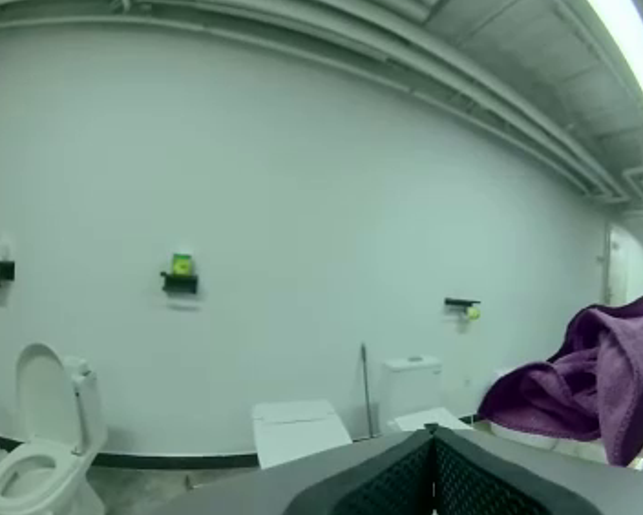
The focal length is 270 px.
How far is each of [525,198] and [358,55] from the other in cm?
188.0

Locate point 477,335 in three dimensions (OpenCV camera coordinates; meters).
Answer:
(1.237, 0.632, 1.929)

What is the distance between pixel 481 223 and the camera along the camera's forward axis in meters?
1.965

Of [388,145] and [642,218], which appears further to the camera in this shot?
[642,218]

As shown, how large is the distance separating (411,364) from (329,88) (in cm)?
179.4

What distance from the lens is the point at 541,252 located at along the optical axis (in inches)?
84.34

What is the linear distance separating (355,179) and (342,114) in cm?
44.6

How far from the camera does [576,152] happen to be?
1.697m

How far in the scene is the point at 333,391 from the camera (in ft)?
5.479

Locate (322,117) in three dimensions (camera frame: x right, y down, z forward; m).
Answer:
(-0.033, -0.873, 1.722)

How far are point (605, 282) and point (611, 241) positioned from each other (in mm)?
626

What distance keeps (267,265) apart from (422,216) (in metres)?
1.073

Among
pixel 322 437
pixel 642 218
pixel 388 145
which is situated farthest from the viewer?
pixel 642 218

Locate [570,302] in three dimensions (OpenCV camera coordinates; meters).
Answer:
(2.793, 0.466, 2.263)

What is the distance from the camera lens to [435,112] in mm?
1903

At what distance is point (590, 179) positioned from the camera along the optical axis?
6.509ft

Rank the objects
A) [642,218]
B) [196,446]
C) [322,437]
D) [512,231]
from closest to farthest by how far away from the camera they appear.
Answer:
1. [322,437]
2. [196,446]
3. [512,231]
4. [642,218]

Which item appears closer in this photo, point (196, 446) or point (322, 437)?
point (322, 437)

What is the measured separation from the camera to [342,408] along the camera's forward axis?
1677mm

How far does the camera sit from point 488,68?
1.706m

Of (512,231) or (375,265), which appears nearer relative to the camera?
(375,265)

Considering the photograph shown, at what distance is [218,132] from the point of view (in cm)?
159.4

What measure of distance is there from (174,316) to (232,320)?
1.033 feet
